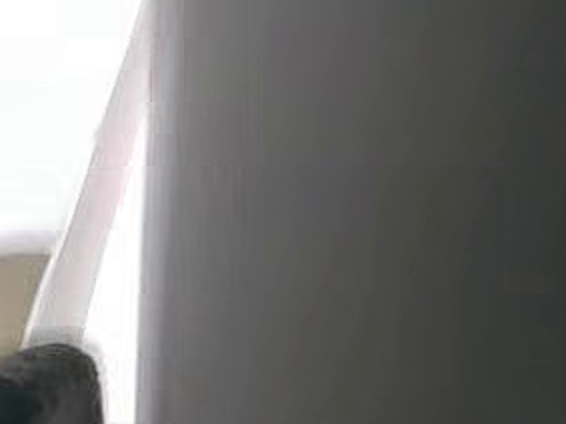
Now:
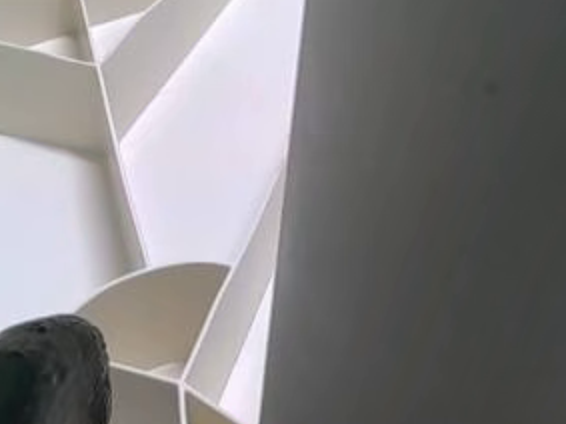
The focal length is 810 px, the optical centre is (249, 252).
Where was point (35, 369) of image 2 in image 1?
on the gripper
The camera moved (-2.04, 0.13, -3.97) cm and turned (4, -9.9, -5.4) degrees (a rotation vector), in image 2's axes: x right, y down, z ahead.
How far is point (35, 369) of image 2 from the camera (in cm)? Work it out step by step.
Match in image 1: it moves with the camera, so can't triangulate
Depth ~ 7.5 cm
